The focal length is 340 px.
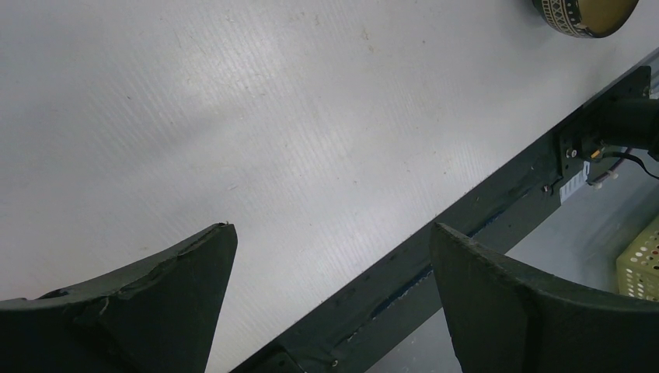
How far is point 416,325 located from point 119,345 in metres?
0.399

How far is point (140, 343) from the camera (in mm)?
79

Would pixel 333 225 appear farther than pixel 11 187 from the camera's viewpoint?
Yes

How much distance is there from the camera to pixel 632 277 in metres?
0.599

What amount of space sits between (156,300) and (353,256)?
0.262 metres

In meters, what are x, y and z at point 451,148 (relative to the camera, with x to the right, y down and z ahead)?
(0.122, -0.043, 0.351)

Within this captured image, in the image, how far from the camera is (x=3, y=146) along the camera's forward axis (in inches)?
7.60

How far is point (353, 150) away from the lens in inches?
11.77

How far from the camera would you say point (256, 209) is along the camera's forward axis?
0.275 metres

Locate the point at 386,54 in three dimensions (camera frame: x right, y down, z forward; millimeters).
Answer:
(44, -115, 285)

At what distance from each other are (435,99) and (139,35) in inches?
9.70

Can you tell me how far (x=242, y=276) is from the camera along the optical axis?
0.288 m

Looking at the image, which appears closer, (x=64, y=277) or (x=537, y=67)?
(x=64, y=277)

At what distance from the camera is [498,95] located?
14.06 inches

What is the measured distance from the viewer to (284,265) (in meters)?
0.304

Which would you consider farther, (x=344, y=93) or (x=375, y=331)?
(x=375, y=331)

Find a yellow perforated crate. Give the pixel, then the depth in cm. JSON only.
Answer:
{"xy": [642, 268], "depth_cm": 57.1}
